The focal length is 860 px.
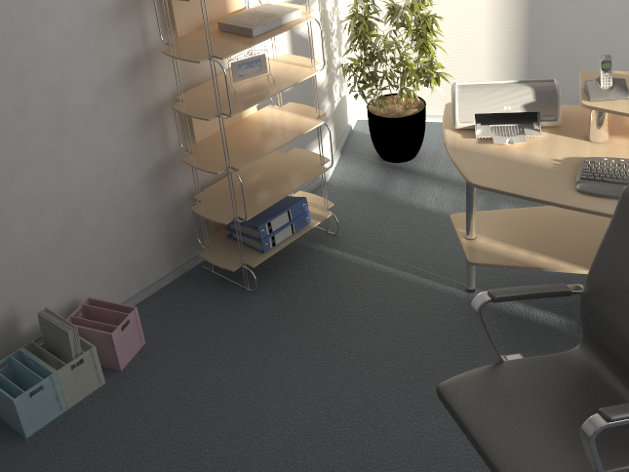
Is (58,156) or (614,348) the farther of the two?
(58,156)

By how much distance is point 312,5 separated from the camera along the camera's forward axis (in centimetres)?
433

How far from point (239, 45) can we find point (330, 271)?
3.82 feet

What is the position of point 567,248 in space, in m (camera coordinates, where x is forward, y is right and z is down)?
(3.55, 1.04, 0.05)

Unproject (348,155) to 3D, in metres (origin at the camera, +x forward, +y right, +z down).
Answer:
(5.00, 0.20, -0.47)

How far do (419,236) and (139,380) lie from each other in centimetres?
152

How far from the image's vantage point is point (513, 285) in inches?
151

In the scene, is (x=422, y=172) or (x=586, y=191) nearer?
(x=586, y=191)

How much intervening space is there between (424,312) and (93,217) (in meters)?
1.46

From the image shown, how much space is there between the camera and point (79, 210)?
3.59 m

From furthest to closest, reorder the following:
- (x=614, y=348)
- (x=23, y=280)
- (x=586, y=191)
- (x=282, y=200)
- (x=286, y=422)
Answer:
(x=282, y=200) > (x=23, y=280) > (x=286, y=422) > (x=586, y=191) > (x=614, y=348)

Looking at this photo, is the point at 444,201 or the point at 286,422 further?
the point at 444,201

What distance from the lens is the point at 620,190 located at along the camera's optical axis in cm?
300

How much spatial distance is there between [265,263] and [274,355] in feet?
2.21

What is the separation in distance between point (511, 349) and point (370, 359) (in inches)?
22.3

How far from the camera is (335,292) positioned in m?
3.90

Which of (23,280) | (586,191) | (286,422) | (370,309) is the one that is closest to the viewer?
(586,191)

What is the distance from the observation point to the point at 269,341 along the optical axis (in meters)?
3.65

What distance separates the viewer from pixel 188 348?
144 inches

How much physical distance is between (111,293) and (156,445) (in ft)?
2.91

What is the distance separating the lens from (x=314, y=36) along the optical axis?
4405 mm

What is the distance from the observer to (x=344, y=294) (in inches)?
153

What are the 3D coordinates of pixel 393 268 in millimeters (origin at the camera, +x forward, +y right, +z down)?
(4020, 366, 150)
